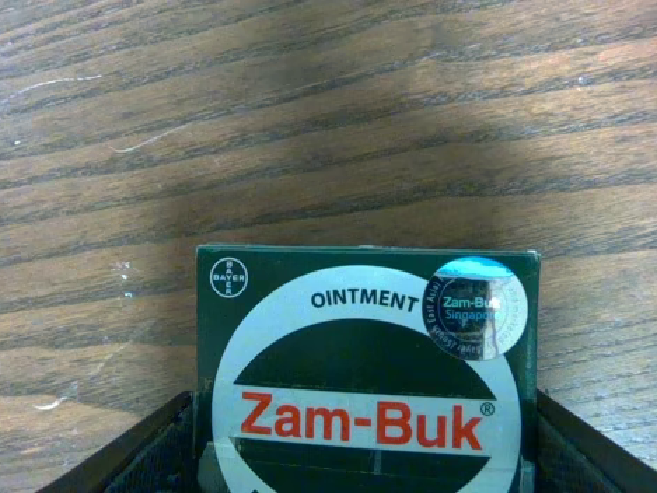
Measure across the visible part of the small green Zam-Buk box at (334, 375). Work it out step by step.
True span ≈ 5.9 cm
Edge pixels: (198, 374), (534, 377)
Span in the image = √((534 - 198)² + (377 - 374)²) = 336 px
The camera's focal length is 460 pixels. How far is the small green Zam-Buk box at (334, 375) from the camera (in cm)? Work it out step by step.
Distance from the camera = focal length · true span / span in the image = 460 · 5.9 / 336 = 8.1 cm
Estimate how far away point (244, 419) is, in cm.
8.2
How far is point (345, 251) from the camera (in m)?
0.081
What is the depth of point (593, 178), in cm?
10.4
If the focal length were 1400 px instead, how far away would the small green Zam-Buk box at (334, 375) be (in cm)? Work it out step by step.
Distance from the camera = focal length · true span / span in the image = 1400 · 5.9 / 336 = 24.6 cm
